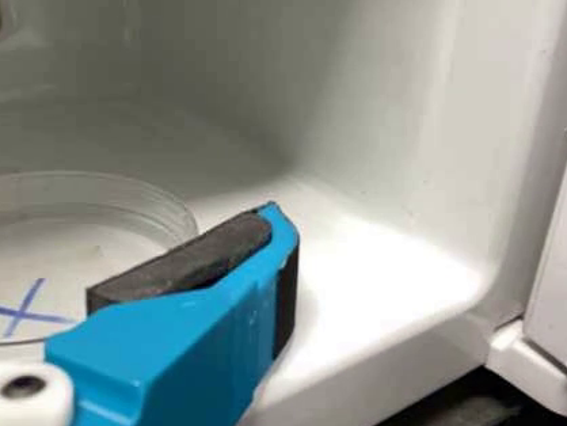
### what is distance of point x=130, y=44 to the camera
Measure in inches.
14.2 inches

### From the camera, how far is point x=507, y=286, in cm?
21.0 centimeters

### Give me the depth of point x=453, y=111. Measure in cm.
19.6 centimeters

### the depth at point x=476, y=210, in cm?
20.1 centimeters

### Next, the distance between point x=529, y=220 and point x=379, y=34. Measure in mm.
77 millimeters

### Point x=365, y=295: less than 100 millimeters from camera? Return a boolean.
false

